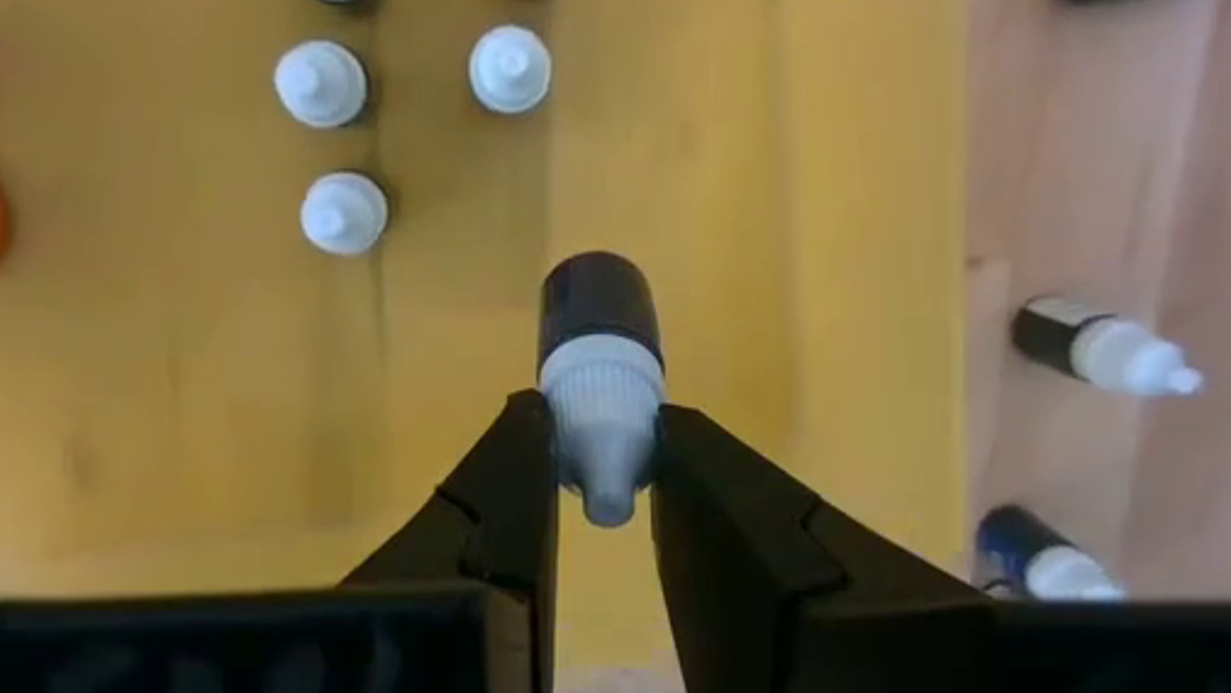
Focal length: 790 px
the small dark food coloring bottle at (600, 306), width
In inches, please.
=> around 0.6 inches
From the camera, how far is the small dark food coloring bottle at (600, 306) (inches)?
=> around 4.5 inches
